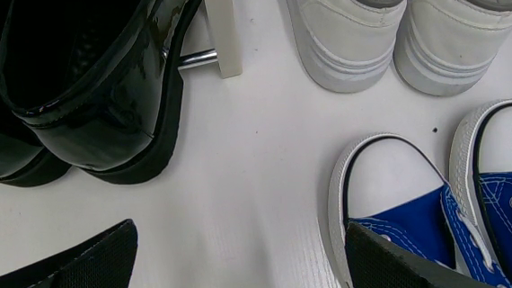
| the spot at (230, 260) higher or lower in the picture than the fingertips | lower |
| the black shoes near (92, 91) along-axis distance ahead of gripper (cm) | 5.9 |
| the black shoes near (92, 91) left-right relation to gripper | left |
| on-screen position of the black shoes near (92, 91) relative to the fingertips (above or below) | above |
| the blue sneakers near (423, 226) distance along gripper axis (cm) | 4.4 |
